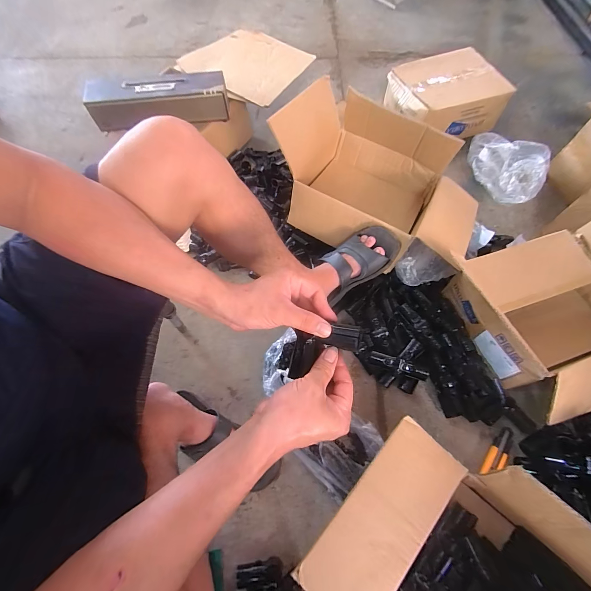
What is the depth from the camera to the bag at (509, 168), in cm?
89.4
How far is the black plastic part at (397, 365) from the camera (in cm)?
65.5
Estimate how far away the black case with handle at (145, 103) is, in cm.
81.6
